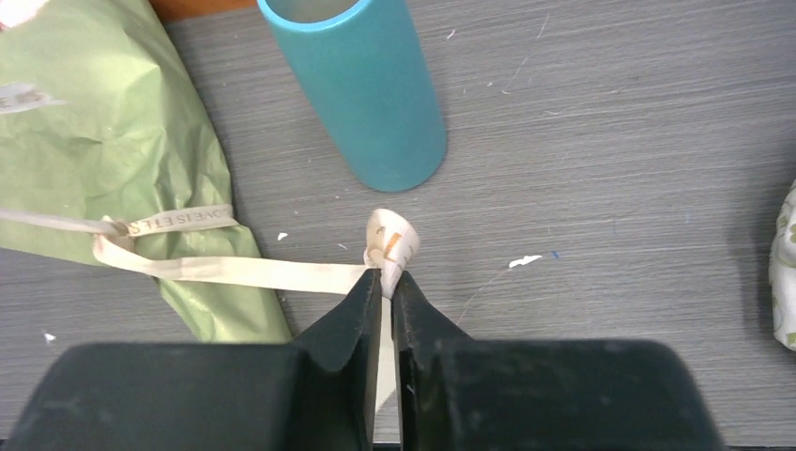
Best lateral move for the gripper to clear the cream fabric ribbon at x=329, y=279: right.
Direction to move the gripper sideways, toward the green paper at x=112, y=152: left.
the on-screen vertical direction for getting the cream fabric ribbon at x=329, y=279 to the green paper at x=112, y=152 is up
